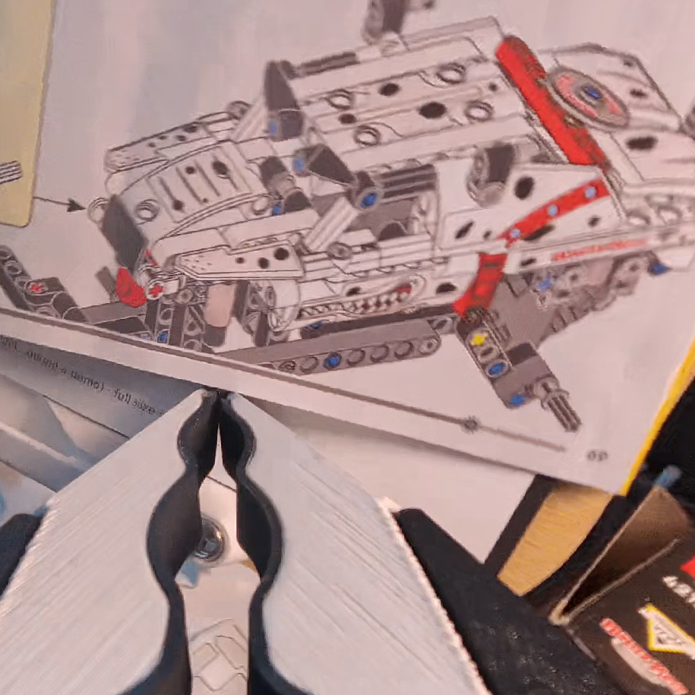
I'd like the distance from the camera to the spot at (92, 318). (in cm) 13.1 cm
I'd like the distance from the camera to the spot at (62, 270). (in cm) 13.0 cm
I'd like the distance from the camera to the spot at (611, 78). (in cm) 12.3 cm
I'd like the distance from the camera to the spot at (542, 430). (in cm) 12.9 cm
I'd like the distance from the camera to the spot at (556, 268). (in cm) 12.6 cm
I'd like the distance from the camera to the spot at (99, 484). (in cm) 9.3 cm
